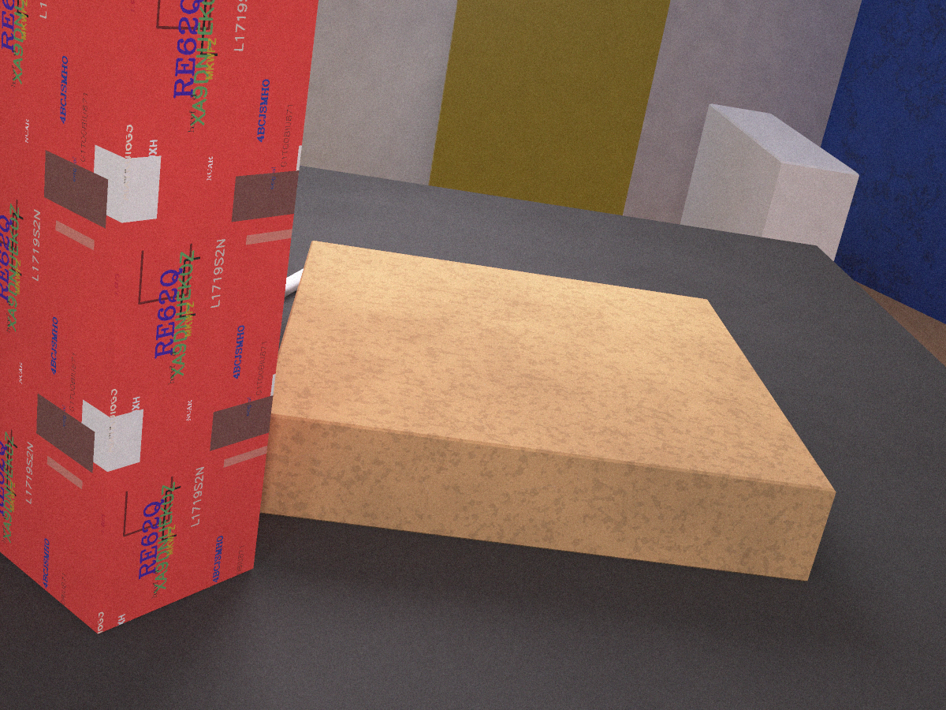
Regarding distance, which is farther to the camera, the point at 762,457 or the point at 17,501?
the point at 762,457

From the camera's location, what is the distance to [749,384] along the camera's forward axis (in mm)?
472

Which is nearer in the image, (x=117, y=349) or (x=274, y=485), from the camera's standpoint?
(x=117, y=349)

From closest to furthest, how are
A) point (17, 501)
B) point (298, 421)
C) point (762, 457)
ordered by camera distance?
point (17, 501) → point (298, 421) → point (762, 457)

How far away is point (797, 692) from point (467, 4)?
83.02 inches

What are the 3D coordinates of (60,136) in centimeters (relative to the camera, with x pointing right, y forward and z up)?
(-10.0, 28.3, 5.3)

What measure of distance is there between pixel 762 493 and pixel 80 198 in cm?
23.7

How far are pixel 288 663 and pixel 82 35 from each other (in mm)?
170

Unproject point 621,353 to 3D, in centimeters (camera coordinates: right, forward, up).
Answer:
(6.1, 48.1, 0.1)

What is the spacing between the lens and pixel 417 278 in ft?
1.724

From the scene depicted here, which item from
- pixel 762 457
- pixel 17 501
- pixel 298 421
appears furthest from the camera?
pixel 762 457

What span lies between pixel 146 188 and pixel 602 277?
45.4cm

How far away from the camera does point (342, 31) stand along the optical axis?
10.129 feet

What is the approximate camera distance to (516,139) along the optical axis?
2405 millimetres

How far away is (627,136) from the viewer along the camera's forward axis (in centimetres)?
241.3

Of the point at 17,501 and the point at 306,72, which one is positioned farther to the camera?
the point at 17,501

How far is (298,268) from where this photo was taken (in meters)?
0.624

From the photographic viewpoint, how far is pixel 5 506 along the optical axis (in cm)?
33.6

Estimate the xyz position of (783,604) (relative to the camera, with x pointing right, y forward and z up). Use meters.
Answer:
(0.104, 0.392, -0.084)

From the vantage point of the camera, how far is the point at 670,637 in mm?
363

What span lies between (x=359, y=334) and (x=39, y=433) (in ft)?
0.511

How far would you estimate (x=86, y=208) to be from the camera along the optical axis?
28.2 centimetres

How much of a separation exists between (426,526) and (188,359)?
0.392 feet
